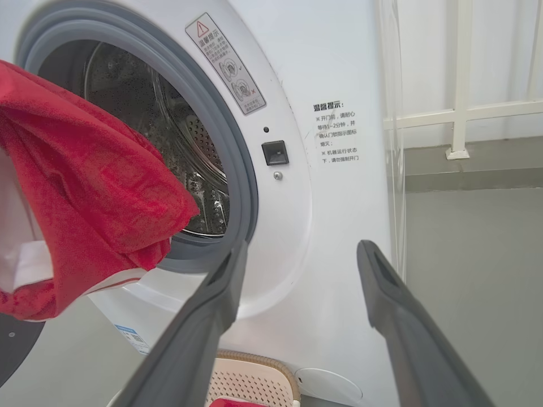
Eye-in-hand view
Point (307,29) appears at a camera distance of 0.167 m.
From the lens, the white railing seen at (460,84) is about 0.726 m away.
As the crow flies, the white railing seen at (460,84) to point (463,21) is 0.159 m.
When point (434,118) and point (463,21) are compared by camera distance, the farther is point (434,118).
